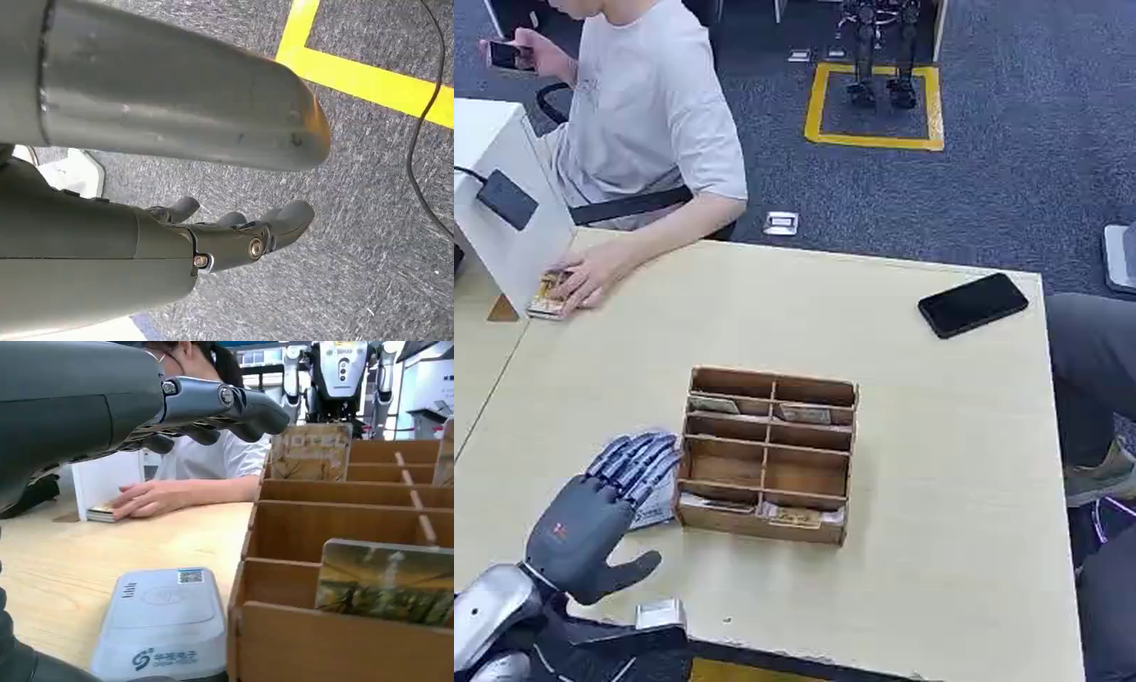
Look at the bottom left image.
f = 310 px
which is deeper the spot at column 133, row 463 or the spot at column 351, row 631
spot at column 133, row 463
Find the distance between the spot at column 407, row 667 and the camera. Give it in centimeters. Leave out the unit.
13.2
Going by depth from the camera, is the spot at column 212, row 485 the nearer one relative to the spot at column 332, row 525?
nope
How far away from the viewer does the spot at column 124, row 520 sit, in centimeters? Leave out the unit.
51.0
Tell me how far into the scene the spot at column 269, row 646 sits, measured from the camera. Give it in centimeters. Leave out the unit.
14.7
